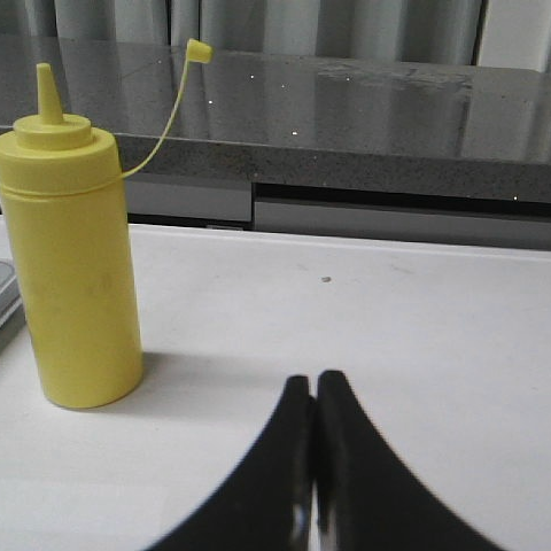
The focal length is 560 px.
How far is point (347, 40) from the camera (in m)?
1.140
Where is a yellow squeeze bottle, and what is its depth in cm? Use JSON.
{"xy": [56, 163], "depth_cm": 28.1}
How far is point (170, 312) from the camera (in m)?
0.454
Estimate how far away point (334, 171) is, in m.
0.554
